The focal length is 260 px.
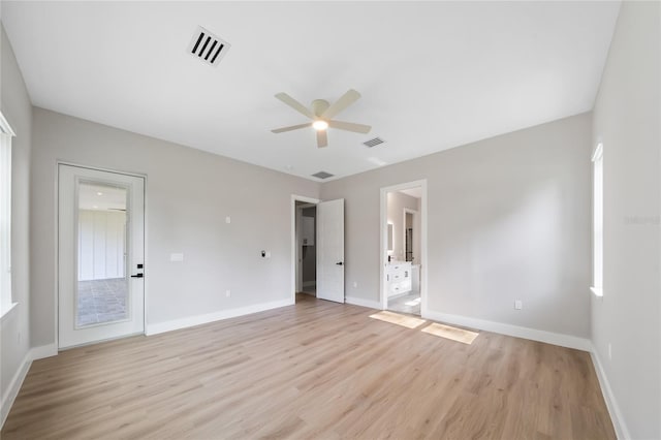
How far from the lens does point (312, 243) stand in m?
8.09

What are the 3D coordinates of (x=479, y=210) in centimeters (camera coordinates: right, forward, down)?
(231, 410, -15)

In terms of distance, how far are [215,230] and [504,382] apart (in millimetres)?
4458

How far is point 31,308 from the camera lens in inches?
119

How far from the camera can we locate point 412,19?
1.89 meters

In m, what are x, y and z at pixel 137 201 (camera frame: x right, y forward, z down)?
(-2.84, 3.90, -0.27)

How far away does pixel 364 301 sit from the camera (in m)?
5.58

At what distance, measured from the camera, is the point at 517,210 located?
3.74 m

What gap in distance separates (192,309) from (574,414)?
4.70 m

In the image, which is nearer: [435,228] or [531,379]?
[531,379]

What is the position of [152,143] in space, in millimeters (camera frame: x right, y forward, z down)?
(-2701, 4012, -1167)

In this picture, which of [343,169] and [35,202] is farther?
[343,169]

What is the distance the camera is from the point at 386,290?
5.35 m

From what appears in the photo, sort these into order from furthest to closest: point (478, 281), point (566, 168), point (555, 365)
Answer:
point (478, 281) > point (566, 168) > point (555, 365)

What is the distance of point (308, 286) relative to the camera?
8.04 meters

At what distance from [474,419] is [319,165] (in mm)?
4413

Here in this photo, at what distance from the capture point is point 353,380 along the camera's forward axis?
8.52 ft

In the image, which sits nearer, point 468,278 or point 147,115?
point 147,115

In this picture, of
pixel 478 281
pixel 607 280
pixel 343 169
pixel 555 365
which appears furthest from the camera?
pixel 343 169

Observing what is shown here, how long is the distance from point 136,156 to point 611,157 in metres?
5.42

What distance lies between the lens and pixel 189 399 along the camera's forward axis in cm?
230

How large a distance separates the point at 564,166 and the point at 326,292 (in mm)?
4822

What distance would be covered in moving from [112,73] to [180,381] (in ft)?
9.96
